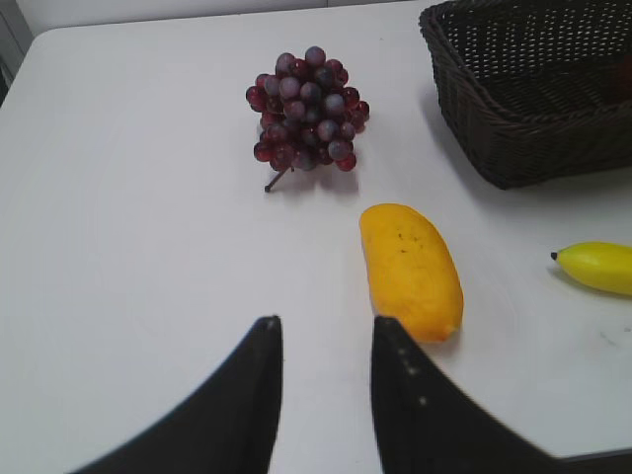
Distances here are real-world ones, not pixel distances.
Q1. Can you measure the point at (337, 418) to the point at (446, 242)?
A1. roughly 16.2 cm

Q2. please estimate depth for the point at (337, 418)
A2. roughly 30.5 cm

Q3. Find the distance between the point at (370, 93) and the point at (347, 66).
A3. roughly 5.2 cm

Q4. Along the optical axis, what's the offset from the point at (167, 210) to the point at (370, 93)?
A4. roughly 10.3 cm

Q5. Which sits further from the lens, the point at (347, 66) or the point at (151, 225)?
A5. the point at (347, 66)

